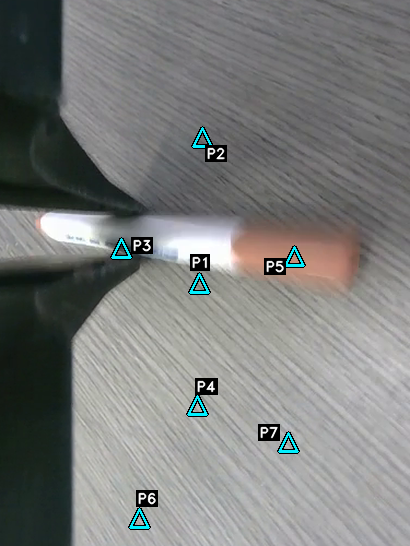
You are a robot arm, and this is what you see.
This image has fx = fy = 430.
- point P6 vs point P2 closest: Point P2
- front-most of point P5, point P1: Point P5
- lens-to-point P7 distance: 12.5 centimeters
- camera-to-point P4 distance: 14.3 centimeters
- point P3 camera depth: 14.9 centimeters
